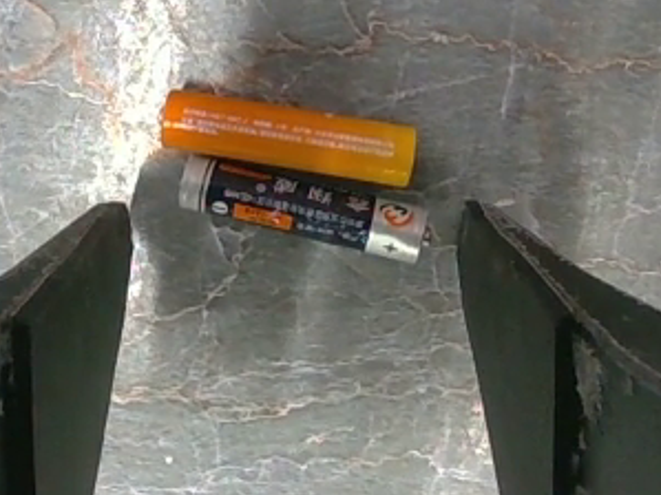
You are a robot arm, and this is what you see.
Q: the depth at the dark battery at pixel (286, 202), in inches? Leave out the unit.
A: 5.8
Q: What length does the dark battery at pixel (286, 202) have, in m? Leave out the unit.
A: 0.042
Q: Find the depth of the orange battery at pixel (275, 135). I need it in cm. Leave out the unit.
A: 14.4
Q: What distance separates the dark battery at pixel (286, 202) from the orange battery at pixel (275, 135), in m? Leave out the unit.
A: 0.012
